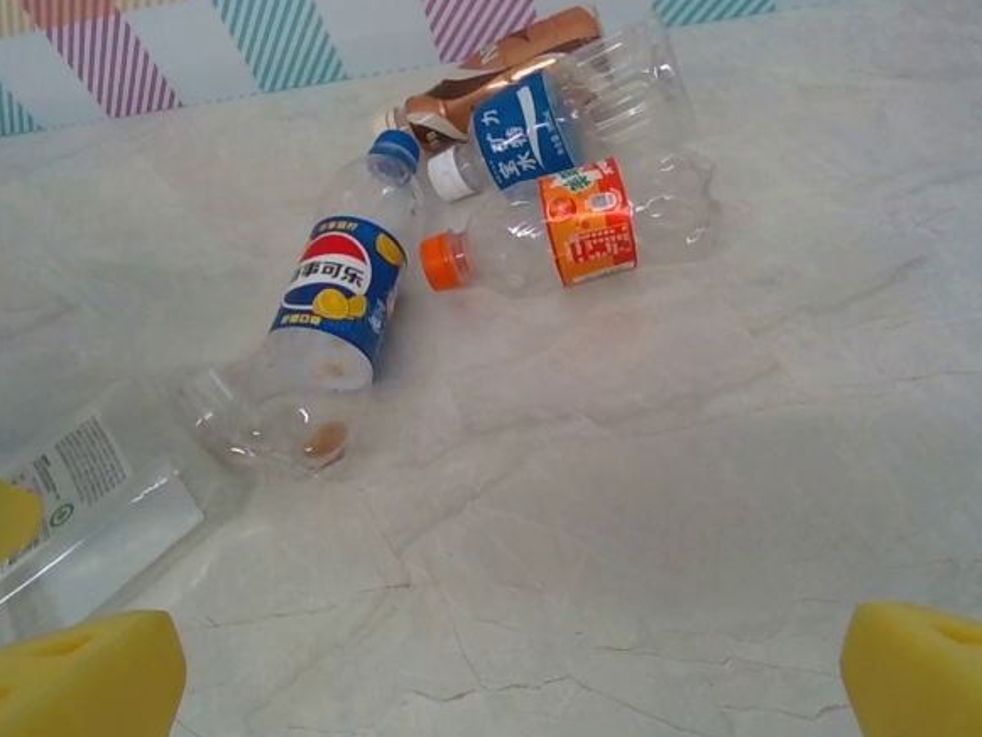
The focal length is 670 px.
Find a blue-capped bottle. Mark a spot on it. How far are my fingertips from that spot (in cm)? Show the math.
Where the fingertips would meet: pixel (509, 641), depth ≈ 9.3 cm
Blue-capped bottle: pixel (288, 404), depth ≈ 34.0 cm
Ahead = object depth - fingertip depth = 34.0 - 9.3 = 24.7 cm
Right of the fingertips ≈ -11.0 cm
Down from the fingertips ≈ -2.8 cm
Straight-line distance = sqrt(ahead^2 + right^2 + down^2) = sqrt(24.7^2 + (-11.0)^2 + (-2.8)^2) = 27.2 cm
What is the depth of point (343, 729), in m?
0.272
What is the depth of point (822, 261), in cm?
34.3
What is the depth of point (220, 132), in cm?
56.3
